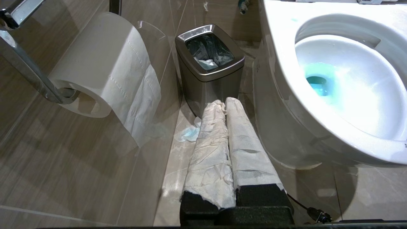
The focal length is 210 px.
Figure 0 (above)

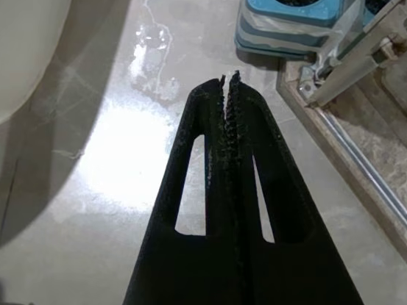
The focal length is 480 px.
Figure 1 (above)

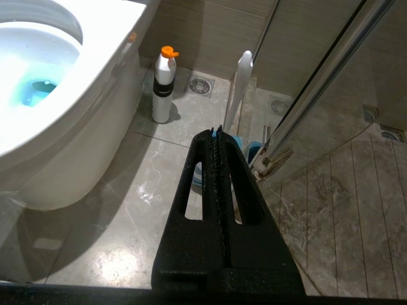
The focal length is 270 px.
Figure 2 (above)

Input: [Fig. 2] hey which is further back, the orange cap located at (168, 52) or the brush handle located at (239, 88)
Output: the orange cap
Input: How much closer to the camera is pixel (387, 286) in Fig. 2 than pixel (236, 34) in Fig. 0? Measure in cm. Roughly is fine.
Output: 36 centimetres
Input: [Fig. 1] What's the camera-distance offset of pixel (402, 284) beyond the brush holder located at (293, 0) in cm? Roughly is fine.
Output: approx. 13 centimetres
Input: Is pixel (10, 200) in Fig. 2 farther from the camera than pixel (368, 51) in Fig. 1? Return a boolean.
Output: true
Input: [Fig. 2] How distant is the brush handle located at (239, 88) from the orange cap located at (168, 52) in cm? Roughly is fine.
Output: approx. 29 centimetres
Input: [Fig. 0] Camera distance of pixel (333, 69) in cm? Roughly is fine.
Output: approx. 65 centimetres
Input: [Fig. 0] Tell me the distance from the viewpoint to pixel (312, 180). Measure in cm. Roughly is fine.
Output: approx. 73 centimetres
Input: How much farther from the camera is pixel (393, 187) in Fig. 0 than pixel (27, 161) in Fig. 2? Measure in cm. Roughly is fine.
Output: 33 centimetres
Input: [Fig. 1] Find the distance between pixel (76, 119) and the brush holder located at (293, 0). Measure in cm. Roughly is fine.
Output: approx. 33 centimetres
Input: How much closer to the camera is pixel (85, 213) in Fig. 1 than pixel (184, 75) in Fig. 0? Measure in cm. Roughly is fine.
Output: 11 centimetres
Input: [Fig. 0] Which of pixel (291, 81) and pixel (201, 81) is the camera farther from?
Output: pixel (201, 81)
